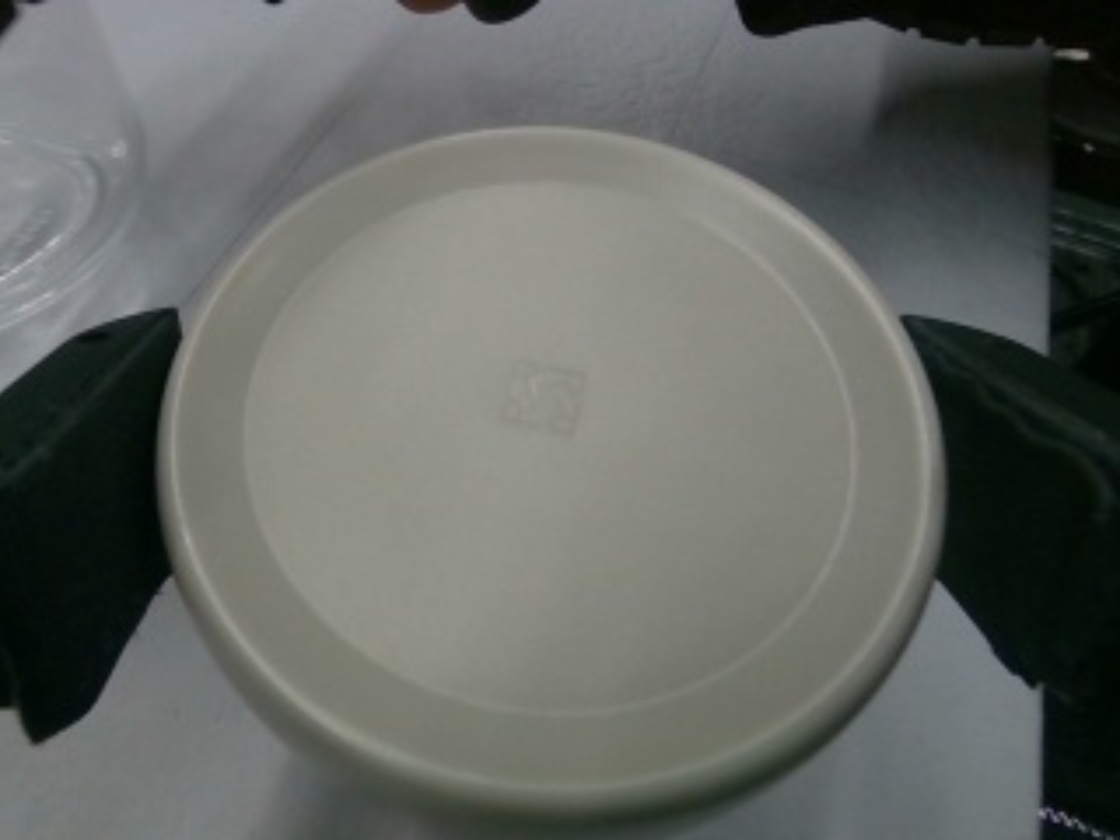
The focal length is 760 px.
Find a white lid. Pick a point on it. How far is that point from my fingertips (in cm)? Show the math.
Where the fingertips would meet: pixel (520, 387), depth ≈ 10.8 cm
White lid: pixel (551, 439), depth ≈ 8.0 cm
Forward = object depth - fingertip depth = 8.0 - 10.8 = -2.8 cm
Right of the fingertips ≈ 0.2 cm
Down from the fingertips ≈ 0.7 cm
Total distance = √(forward² + right² + down²) = √((-2.8)² + 0.2² + 0.7²) = 2.9 cm
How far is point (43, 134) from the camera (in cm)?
21.6
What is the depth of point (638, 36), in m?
0.256
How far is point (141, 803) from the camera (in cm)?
13.0
